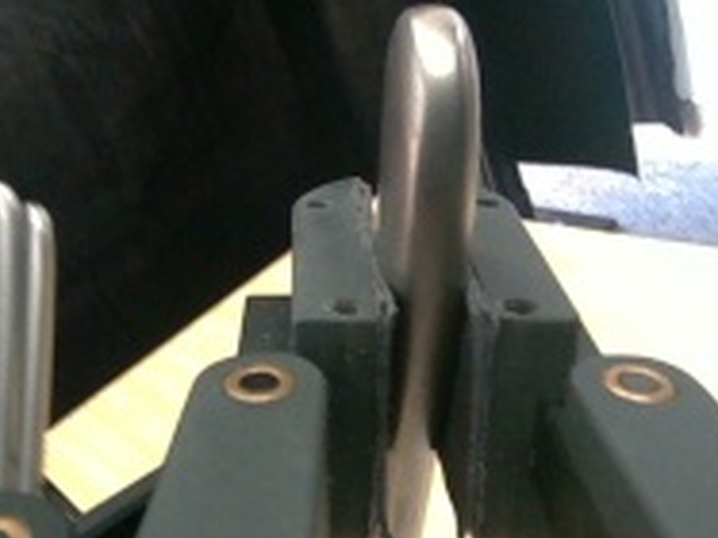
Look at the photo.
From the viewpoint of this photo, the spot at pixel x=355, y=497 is 8.6 cm away.
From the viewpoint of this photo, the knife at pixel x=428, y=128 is 7.9 cm away.
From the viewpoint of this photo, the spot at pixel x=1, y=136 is 118.9 cm away.
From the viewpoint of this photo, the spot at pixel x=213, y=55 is 138.6 cm away.
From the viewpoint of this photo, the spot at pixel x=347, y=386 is 8.2 cm away.
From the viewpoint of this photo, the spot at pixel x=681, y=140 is 195.2 cm away.
